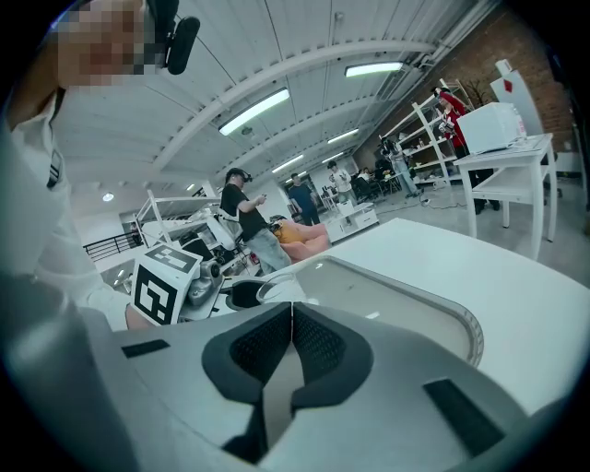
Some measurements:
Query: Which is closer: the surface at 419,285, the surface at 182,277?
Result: The surface at 182,277.
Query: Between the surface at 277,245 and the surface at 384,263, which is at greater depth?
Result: The surface at 277,245.
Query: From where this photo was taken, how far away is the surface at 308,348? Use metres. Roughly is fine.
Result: 0.08 m.
